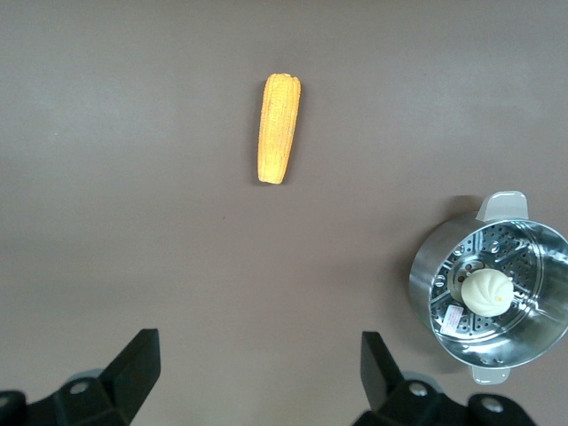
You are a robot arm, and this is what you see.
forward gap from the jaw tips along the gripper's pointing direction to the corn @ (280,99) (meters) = 0.333
